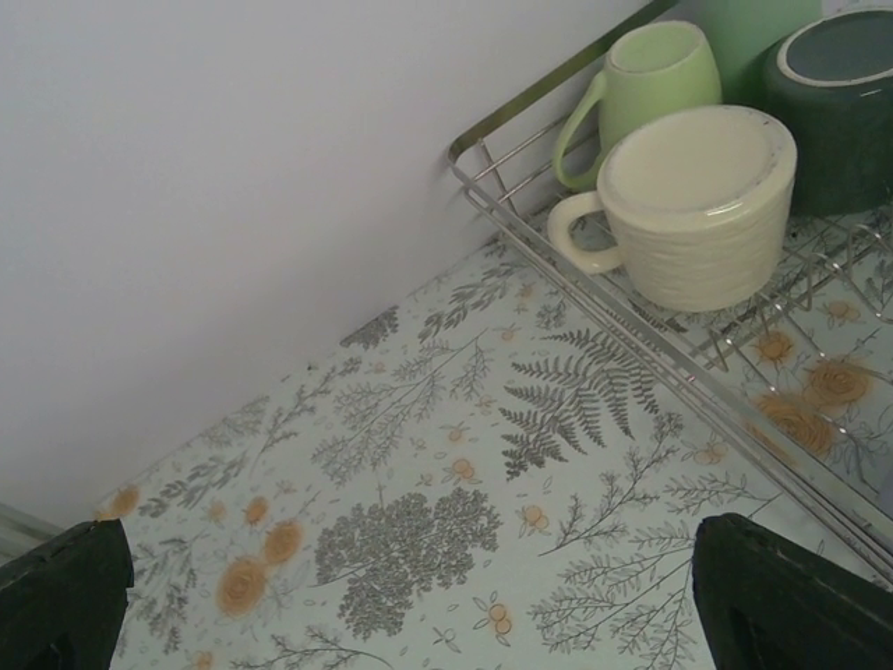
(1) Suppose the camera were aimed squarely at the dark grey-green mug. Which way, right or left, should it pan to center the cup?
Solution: Left.
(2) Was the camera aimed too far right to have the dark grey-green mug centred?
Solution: No.
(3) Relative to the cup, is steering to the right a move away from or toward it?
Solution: Toward.
